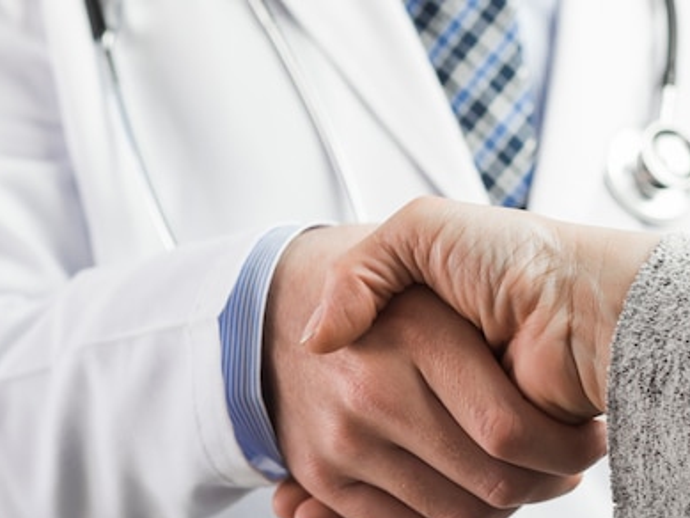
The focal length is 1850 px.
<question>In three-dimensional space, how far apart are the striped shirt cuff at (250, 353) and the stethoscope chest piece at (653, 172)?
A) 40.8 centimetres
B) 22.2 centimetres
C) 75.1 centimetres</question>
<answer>B</answer>
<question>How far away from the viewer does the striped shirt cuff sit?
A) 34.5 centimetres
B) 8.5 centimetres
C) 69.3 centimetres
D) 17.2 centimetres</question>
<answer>C</answer>
